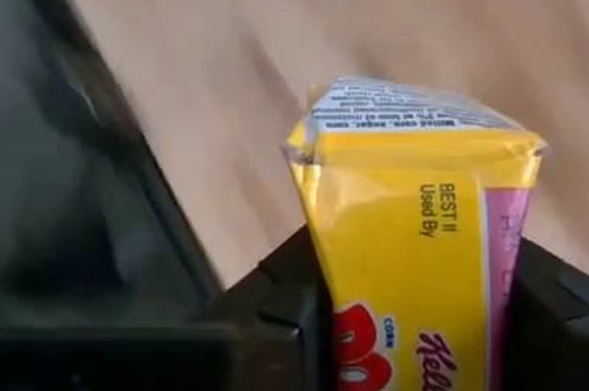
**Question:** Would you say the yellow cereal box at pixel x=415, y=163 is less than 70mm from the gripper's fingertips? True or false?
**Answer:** true

